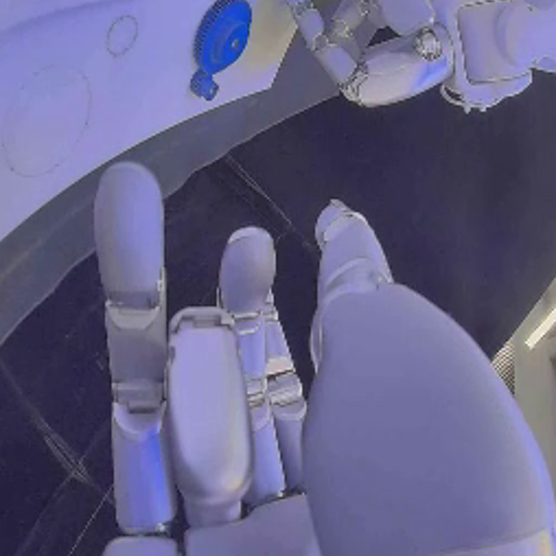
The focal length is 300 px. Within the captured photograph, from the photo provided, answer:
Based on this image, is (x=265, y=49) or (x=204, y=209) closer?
(x=265, y=49)

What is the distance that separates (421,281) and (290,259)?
46.8 centimetres

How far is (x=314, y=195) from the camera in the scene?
1.02 meters

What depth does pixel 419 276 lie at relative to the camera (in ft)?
3.15

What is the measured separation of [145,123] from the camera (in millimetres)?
247

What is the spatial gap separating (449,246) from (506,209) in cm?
22.3

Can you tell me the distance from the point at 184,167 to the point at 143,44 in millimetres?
188

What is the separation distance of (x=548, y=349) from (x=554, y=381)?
0.30 metres

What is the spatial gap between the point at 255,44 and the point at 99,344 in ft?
2.30

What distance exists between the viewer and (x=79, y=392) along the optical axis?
65.7cm

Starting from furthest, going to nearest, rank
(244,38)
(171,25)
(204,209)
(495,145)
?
1. (204,209)
2. (495,145)
3. (244,38)
4. (171,25)

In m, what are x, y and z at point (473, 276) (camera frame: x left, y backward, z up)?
(-0.687, -0.899, 0.016)

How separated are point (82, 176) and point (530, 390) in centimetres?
246.5

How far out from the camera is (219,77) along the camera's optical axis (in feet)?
0.99

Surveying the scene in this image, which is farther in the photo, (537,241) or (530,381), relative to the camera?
(530,381)

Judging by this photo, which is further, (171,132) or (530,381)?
(530,381)

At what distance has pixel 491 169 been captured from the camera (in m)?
0.74

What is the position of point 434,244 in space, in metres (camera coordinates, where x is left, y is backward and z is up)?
(-0.522, -0.908, 0.101)

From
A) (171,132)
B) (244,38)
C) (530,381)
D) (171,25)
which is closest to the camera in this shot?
(171,25)

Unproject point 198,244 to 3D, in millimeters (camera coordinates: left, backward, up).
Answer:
(257, -948, 88)

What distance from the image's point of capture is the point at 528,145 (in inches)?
26.16

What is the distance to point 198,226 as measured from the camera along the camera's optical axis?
0.97m

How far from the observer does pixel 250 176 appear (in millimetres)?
1073
